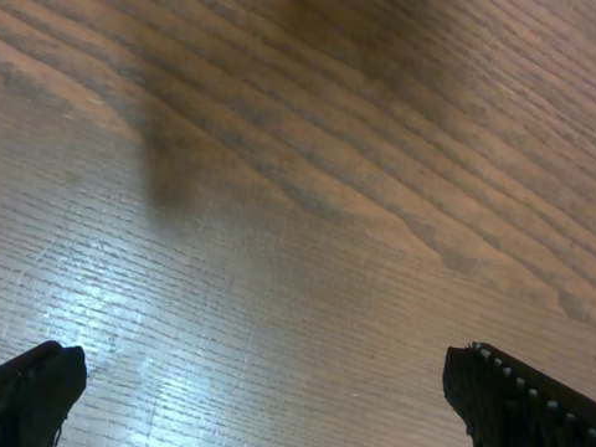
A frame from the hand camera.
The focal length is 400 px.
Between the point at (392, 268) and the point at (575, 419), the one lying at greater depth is the point at (392, 268).
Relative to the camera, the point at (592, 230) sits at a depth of 24 cm.
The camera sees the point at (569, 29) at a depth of 21 cm.
